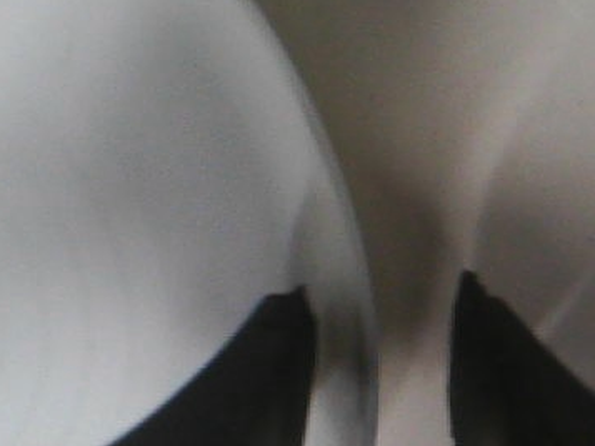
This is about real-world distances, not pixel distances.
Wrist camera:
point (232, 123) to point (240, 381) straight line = 4.4 cm
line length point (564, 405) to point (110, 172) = 7.7 cm
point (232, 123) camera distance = 12.4 cm
